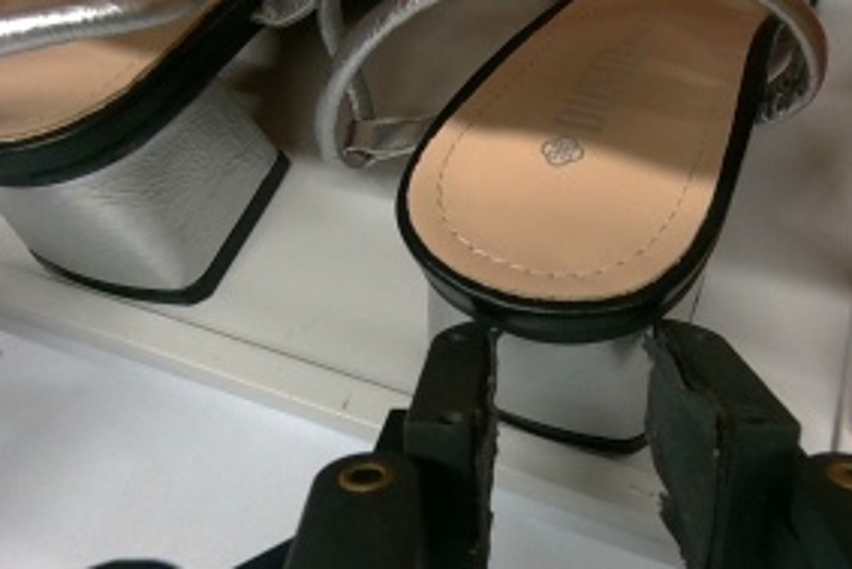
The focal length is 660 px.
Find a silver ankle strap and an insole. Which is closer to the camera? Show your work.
Silver ankle strap: at (368, 139), depth: about 16.4 cm
Insole: at (564, 179), depth: about 8.8 cm
Comparison: 8.8 < 16.4
Answer: insole
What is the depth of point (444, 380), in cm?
7.6
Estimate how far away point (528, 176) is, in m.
0.089
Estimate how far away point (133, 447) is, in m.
0.150
